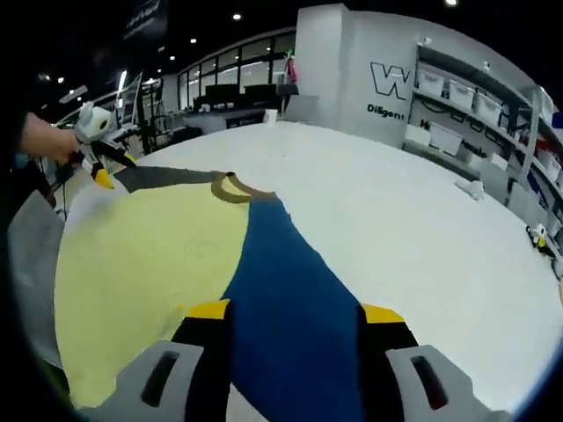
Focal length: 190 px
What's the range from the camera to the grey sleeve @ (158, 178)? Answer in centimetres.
Approximately 36.0 centimetres.
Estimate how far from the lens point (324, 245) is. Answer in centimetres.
Approximately 22.4 centimetres.
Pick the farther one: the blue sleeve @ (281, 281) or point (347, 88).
Point (347, 88).
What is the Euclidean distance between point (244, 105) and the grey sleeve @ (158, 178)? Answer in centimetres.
Approximately 252.1 centimetres.
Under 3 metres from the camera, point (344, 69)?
Yes.
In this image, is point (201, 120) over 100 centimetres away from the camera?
Yes.
